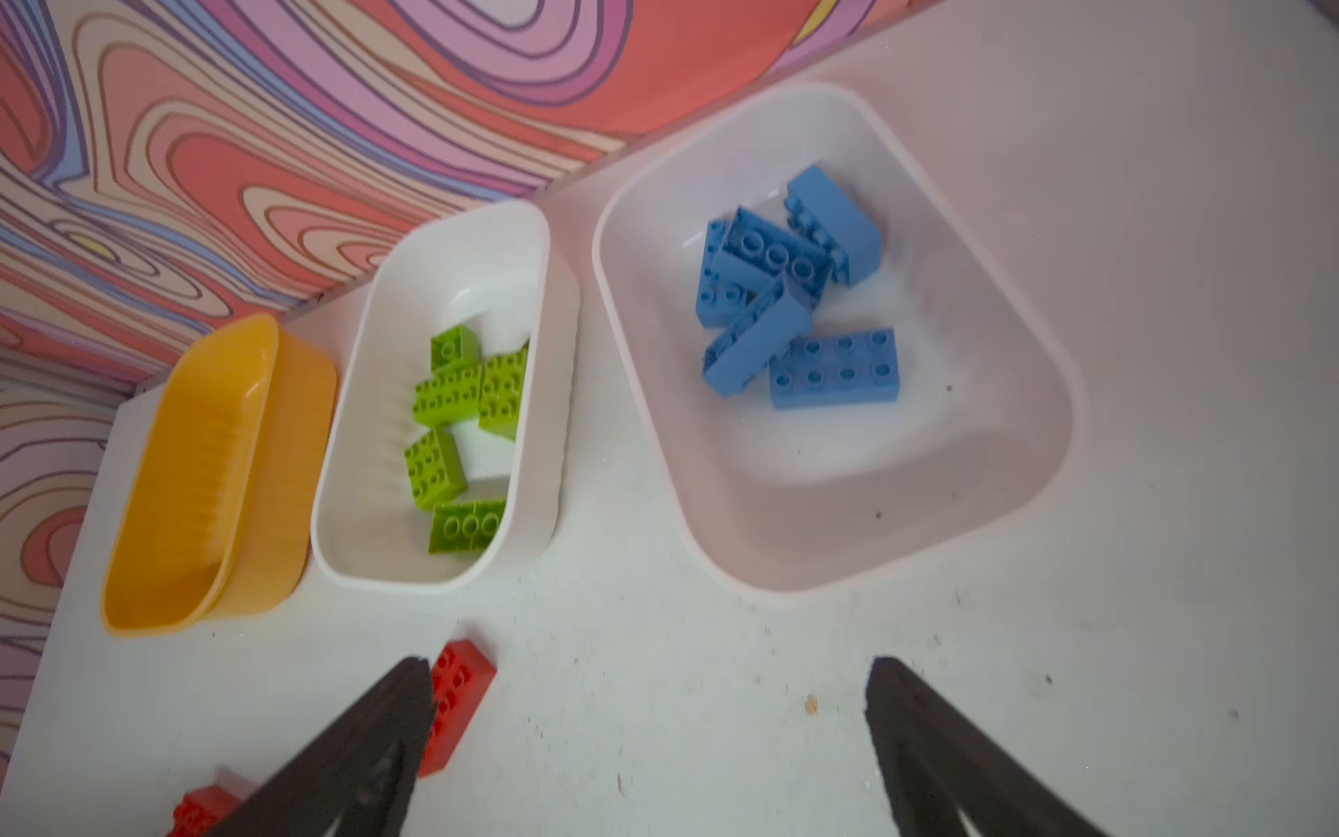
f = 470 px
1. For the blue brick @ (x=834, y=370), is its width over 3 inches?
no
2. Tell which is farther away: the yellow tub or the blue brick @ (x=834, y=370).
the yellow tub
